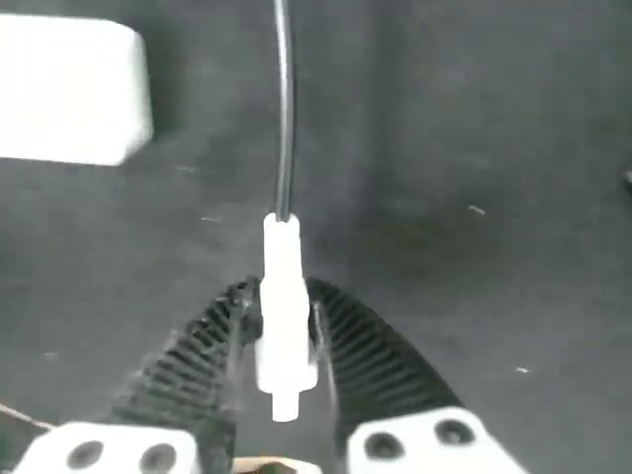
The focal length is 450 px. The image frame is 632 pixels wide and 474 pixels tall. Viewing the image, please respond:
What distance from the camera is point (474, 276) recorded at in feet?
0.478

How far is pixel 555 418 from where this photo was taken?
0.600 feet

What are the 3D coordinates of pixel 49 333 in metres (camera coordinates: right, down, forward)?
(-0.099, 0.039, 0.171)

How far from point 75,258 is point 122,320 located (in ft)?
0.097

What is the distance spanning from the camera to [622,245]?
0.137 metres

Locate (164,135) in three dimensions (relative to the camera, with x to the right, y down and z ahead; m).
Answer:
(-0.041, -0.026, 0.125)

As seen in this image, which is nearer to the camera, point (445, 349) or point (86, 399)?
point (445, 349)

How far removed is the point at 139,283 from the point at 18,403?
3.97 inches

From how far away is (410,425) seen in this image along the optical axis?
3.09 inches

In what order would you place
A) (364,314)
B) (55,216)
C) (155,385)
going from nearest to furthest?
(155,385), (364,314), (55,216)

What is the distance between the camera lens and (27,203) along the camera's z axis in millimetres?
140

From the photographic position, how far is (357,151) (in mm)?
125

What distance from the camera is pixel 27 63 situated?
0.106 m

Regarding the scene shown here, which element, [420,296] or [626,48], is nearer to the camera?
[626,48]

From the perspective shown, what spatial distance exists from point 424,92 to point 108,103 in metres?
0.078

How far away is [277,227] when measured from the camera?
11.6cm

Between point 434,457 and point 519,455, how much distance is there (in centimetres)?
15.8
